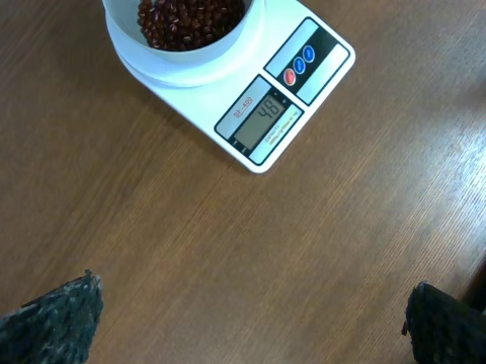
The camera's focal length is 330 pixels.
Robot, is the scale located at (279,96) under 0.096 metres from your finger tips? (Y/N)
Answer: N.
